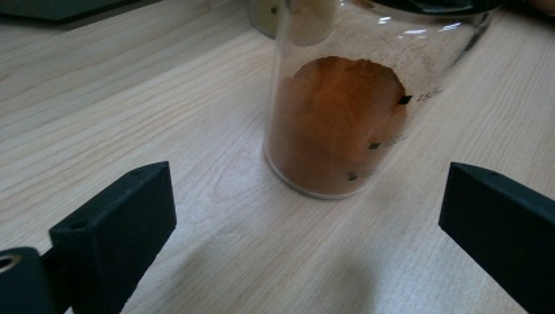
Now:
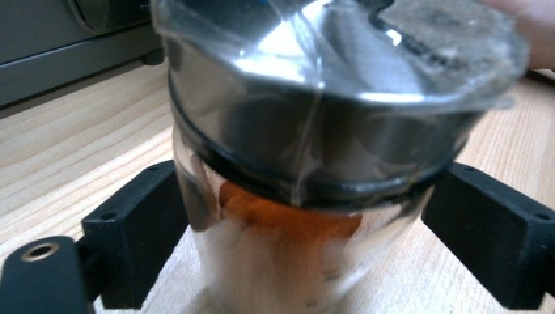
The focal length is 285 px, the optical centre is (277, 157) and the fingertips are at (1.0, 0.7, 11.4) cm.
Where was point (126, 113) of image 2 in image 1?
[179, 31]
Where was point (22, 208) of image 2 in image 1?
[105, 101]
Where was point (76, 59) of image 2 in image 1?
out of view
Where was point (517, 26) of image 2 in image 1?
out of view
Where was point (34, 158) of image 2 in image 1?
[106, 63]
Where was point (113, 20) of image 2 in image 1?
out of view
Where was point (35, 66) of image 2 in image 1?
out of view
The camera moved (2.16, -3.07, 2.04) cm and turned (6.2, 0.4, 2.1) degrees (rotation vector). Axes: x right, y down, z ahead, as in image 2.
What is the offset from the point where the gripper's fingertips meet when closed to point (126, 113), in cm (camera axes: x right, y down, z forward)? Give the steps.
Same point in image 1: (179, 31)
Lens distortion: small
Without the rotation = (179, 31) rotated by (-6.2, -0.4, -2.1) degrees = (177, 70)
Parallax in x = 177 - 126 = 51 px
Pixels from centre = 177 - 277 = -100 px
Depth = (focal length · move right - pixels from centre · move ahead) / parallax = (285 · 2.16 - (-100) · 2.04) / 51 = (615.6 - (-204)) / 51 = 819.6 / 51 = 16.1 cm
Right of the camera = (x - centre x) · depth / focal length = (126 - 277) · 16.1 / 285 = -8.5 cm
Down from the camera = (y - centre y) · depth / focal length = (113 - 157) · 16.1 / 285 = -2.5 cm
From the fingertips = (right, down, depth) - fingertips = (-8.5, -2.5, 16.1) - (1.0, 0.7, 11.4) = (-9.5, -3.2, 4.7) cm
If I closed now, would that point be between the fingertips? no
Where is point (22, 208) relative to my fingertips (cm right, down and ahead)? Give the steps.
Same point in image 1: (105, 101)
Lens distortion: small
Without the rotation = (105, 101) rotated by (-6.2, -0.4, -2.1) degrees = (103, 139)
Parallax in x = 103 - 22 = 81 px
Pixels from centre = 103 - 277 = -174 px
Depth = (focal length · move right - pixels from centre · move ahead) / parallax = (285 · 2.16 - (-174) · 2.04) / 81 = (615.6 - (-354.96)) / 81 = 970.56 / 81 = 12.0 cm
Right of the camera = (x - centre x) · depth / focal length = (22 - 277) · 12.0 / 285 = -10.7 cm
Down from the camera = (y - centre y) · depth / focal length = (208 - 157) · 12.0 / 285 = 2.1 cm
From the fingertips = (right, down, depth) - fingertips = (-10.7, 2.1, 12.0) - (1.0, 0.7, 11.4) = (-11.7, 1.4, 0.6) cm
If I closed now, would that point be between the fingertips? no
